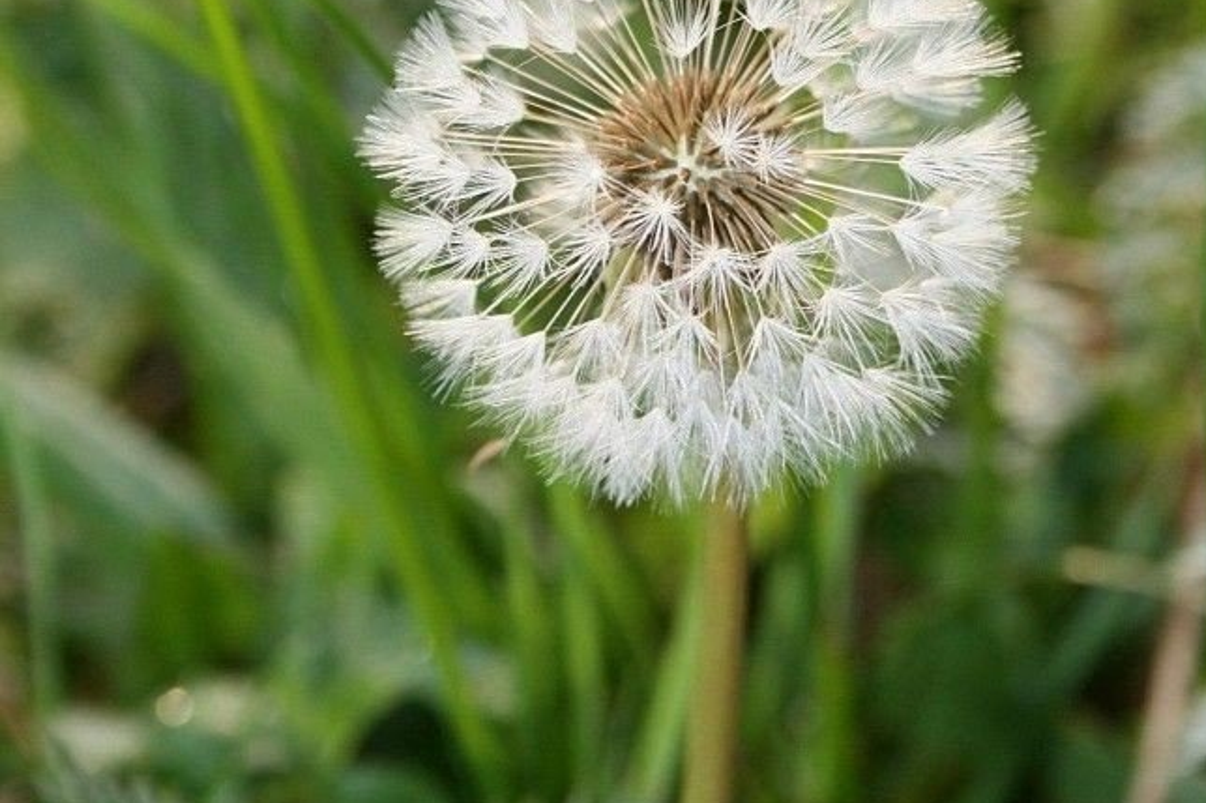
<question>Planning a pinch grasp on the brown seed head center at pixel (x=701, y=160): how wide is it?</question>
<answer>0.5 inches.</answer>
